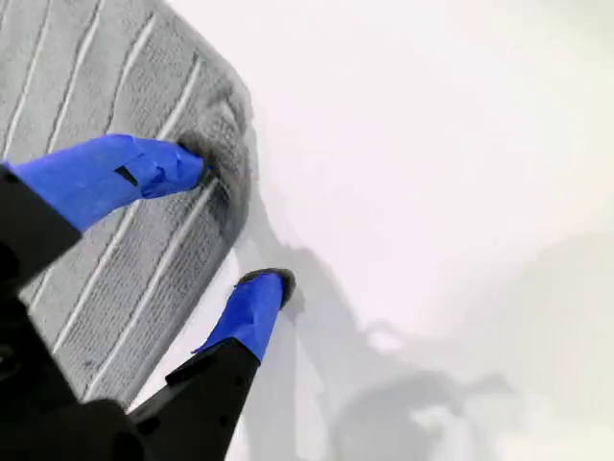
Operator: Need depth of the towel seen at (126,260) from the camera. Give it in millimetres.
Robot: 188
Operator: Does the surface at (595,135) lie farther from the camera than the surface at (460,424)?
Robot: No
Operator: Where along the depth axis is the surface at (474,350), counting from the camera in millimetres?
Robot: 138
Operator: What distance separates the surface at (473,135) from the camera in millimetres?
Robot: 132
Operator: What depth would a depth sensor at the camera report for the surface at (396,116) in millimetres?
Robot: 140
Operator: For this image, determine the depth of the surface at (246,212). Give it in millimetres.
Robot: 165
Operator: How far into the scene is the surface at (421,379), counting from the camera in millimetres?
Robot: 145
